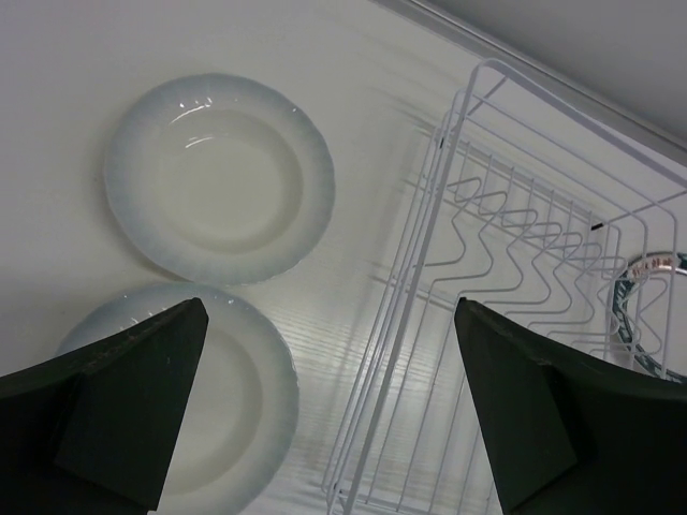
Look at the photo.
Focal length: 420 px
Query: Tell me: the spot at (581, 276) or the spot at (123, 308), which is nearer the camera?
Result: spot at (123, 308)
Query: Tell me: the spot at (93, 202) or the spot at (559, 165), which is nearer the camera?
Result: spot at (93, 202)
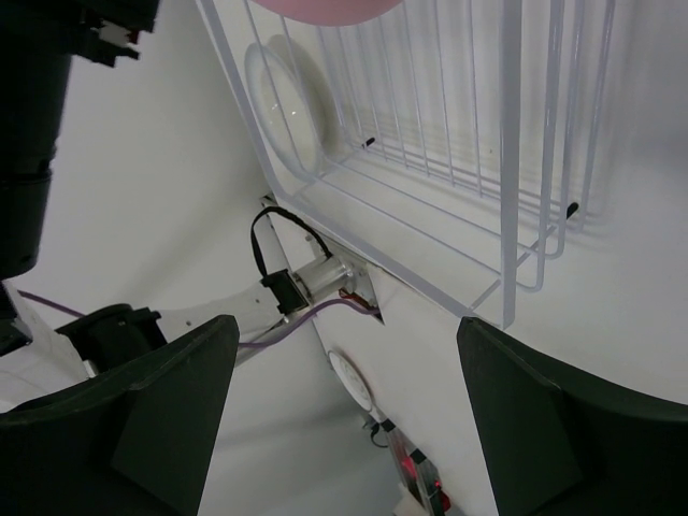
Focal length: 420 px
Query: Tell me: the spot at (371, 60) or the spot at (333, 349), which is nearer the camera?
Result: spot at (371, 60)
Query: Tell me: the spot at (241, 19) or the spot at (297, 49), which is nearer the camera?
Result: spot at (297, 49)
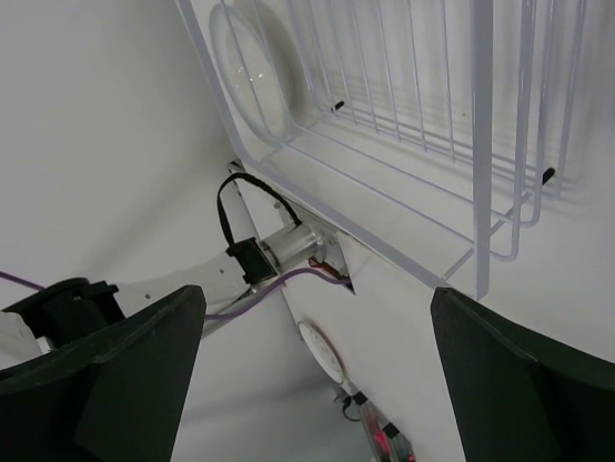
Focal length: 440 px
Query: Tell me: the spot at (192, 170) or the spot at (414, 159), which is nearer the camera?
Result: spot at (414, 159)
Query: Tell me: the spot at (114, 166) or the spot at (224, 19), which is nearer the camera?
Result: spot at (224, 19)
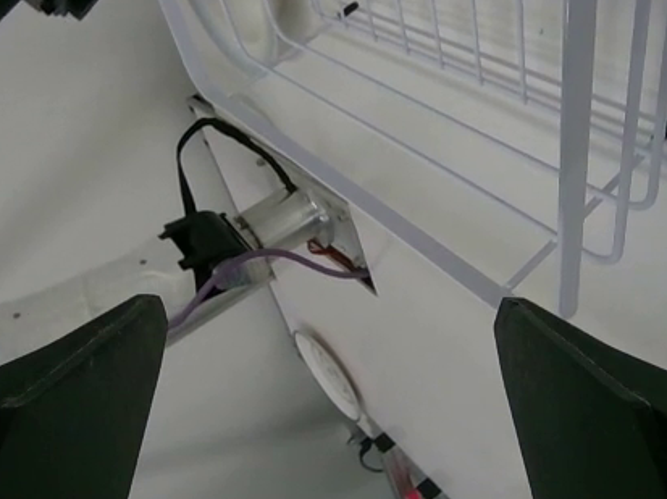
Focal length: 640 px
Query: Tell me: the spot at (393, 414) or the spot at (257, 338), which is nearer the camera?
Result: spot at (393, 414)
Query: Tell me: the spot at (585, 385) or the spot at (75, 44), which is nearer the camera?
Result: spot at (585, 385)
